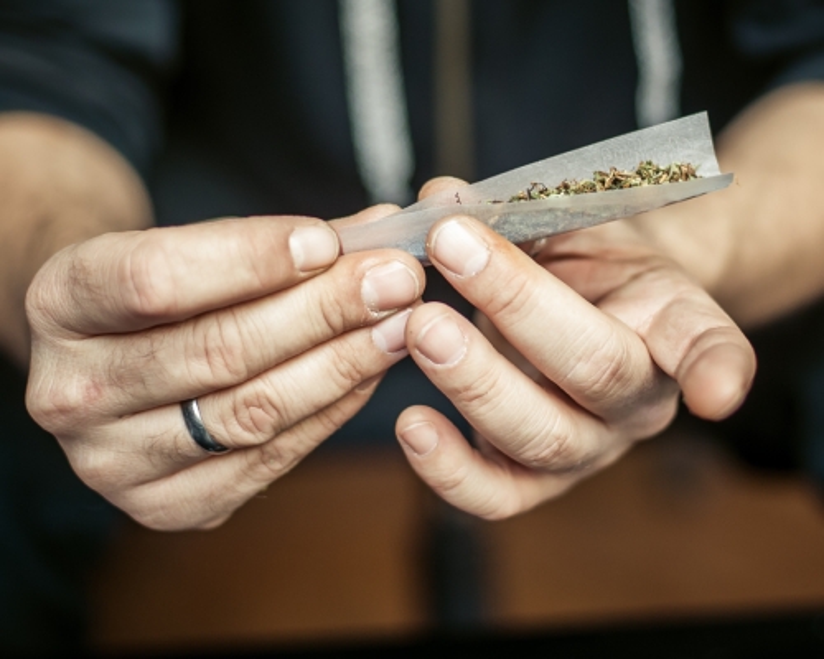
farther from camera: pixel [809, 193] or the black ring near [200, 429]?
Farther: pixel [809, 193]
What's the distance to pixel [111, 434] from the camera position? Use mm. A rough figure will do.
The depth is 281 millimetres.
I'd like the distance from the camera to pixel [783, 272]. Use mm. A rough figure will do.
The camera is 398 millimetres from pixel [783, 272].
